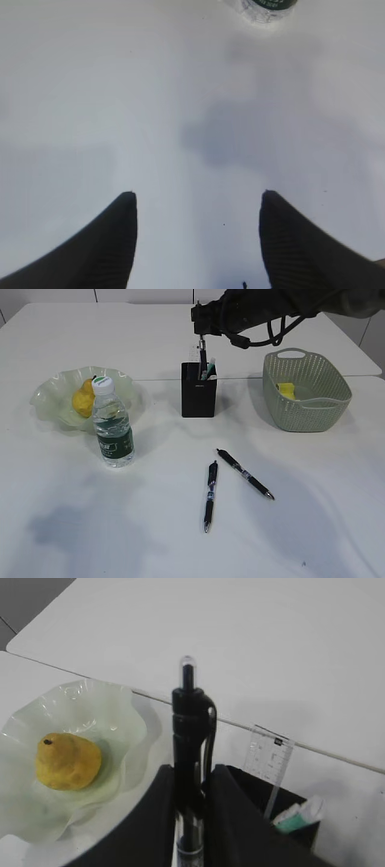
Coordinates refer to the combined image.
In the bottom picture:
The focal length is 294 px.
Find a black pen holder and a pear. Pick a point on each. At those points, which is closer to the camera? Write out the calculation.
Black pen holder: pixel (256, 786), depth ≈ 21.9 cm
Pear: pixel (66, 761), depth ≈ 33.1 cm
Compare the depths: 21.9 < 33.1
Closer: black pen holder
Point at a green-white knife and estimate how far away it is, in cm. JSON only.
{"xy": [299, 815], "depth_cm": 19.1}
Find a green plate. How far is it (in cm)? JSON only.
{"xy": [124, 714], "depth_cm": 38.8}
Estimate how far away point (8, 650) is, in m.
0.66
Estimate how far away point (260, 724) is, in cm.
36.3
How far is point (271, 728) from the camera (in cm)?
35.6
